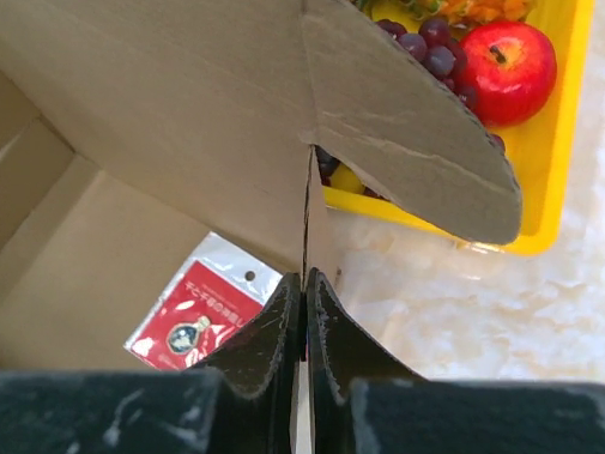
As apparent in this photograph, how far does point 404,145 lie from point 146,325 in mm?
299

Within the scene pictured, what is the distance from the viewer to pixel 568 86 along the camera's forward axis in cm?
31.1

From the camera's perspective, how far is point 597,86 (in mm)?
374

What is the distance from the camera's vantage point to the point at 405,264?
0.36 meters

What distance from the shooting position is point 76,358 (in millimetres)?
362

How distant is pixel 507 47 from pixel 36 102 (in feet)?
1.06

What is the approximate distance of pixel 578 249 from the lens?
34.6 centimetres

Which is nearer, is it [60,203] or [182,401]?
[182,401]

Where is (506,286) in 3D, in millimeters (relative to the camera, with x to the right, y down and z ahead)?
(152, 45, 345)

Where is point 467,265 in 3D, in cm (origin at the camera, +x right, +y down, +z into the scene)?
(12.5, 2.9, 35.2)

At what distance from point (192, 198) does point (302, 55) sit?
225 mm

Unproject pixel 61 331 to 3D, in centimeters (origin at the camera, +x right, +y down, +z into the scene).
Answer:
(-18.7, 8.1, 36.9)

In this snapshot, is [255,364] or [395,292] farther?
[395,292]

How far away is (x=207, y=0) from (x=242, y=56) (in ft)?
0.05

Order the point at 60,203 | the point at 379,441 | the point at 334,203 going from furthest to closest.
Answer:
1. the point at 60,203
2. the point at 334,203
3. the point at 379,441

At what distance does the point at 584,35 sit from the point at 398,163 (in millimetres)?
293

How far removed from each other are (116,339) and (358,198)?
8.42 inches

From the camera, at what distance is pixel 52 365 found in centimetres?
36.3

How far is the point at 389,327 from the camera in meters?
0.35

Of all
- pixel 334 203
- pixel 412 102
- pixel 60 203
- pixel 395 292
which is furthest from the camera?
pixel 60 203

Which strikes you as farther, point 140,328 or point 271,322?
point 140,328

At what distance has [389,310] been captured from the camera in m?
0.35

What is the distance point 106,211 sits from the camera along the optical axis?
39.2 cm
